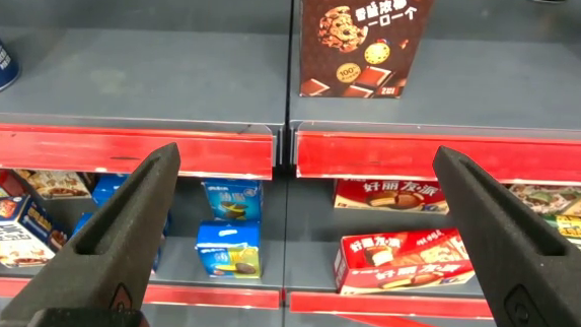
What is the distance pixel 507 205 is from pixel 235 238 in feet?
1.508

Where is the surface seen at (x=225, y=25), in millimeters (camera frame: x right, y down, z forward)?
(-74, -158, 381)

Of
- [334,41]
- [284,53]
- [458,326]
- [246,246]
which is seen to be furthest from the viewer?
[458,326]

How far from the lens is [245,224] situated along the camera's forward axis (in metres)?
0.531

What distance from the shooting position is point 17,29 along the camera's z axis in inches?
14.15

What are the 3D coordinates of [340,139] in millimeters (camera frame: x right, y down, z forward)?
(42, -21, 285)

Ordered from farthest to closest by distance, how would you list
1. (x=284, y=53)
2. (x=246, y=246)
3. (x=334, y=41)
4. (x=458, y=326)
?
1. (x=458, y=326)
2. (x=246, y=246)
3. (x=284, y=53)
4. (x=334, y=41)

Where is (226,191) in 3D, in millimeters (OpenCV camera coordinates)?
(-107, 47, 561)

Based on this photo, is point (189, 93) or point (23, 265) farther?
point (23, 265)

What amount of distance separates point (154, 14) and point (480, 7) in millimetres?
403

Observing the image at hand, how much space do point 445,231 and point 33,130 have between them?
0.577 metres

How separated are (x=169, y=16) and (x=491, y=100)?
1.172ft

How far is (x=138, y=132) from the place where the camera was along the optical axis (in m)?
0.276

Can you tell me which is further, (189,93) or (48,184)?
(48,184)

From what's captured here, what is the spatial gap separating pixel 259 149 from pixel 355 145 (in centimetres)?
8.3

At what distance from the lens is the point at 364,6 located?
246 mm

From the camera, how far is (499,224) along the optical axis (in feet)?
0.286

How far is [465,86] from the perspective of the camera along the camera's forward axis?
325 mm

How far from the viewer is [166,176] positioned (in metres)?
0.109

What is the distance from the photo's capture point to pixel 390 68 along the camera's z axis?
0.290 metres

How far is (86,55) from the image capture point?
336 millimetres

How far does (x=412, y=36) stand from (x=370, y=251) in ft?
1.196

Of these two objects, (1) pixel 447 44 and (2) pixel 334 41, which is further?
(1) pixel 447 44
